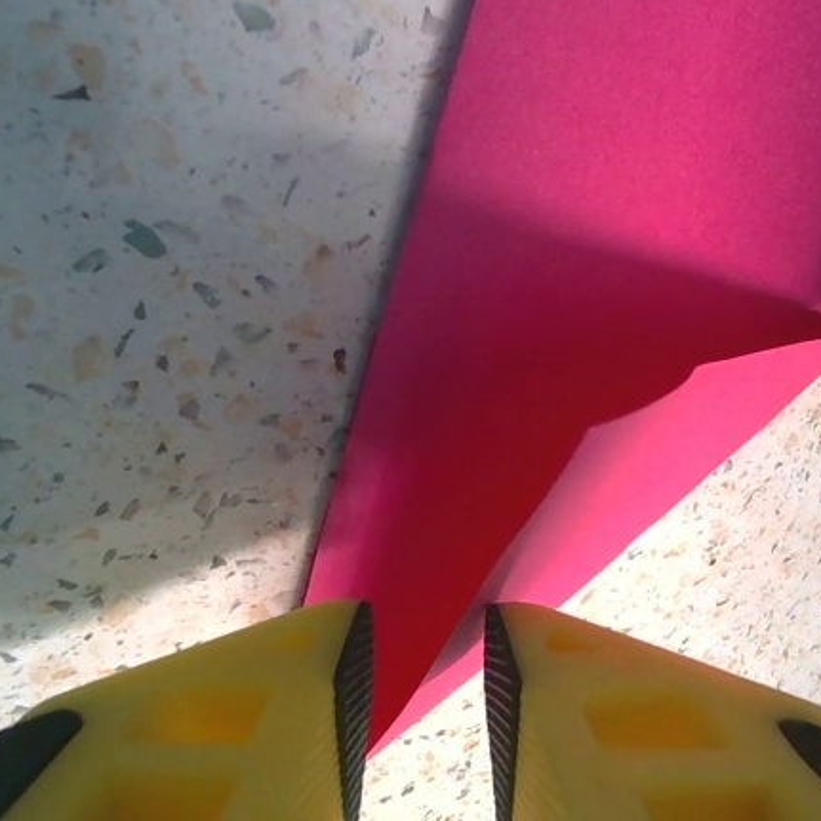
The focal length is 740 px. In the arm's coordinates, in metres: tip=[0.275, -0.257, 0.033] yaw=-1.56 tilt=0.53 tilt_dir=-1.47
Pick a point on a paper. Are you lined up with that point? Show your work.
Paper: pixel (705, 107)
Where the gripper would land: (371, 561)
Gap right in the image ≈ 0.056 m
Gap up in the image ≈ 0.058 m
Image right, in the arm's axes = (cos(yaw), sin(yaw)) = (cos(-1.56), sin(-1.56)) = (0.011, -1.000)
Image up, in the arm's axes = (-sin(yaw), cos(yaw)) = (1.000, 0.011)
Move = gap right × image right + gap up × image up = 0.056 × (0.011, -1.000) + 0.058 × (1.000, 0.011) = (0.059, -0.055) m
Goal = tip + move = (0.275, -0.257) + (0.059, -0.055) = (0.334, -0.312) m
Distance to move = √(0.059² + (-0.055)²) = 0.081 m
Lined up (within 0.02 m)? 0.081 ≥ 0.02, so no
